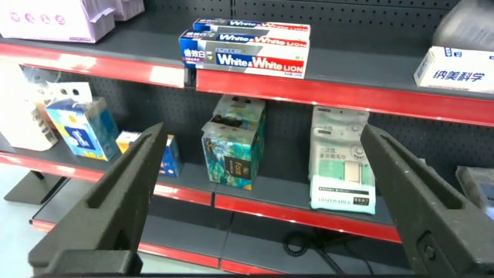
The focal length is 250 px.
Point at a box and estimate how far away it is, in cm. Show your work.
Position in the image: (82, 120)
Edge pixels: (71, 99), (109, 159)
Size in pixels = sqrt((109 - 71)**2 + (159 - 99)**2) = 71 px
Real size ~ 20.2 cm
Distance from the camera = focal length * real size / size in pixels = 250 * 20.2 / 71 = 71.1 cm
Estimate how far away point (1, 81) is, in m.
0.741
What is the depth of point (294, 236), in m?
1.001
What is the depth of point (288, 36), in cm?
43.9
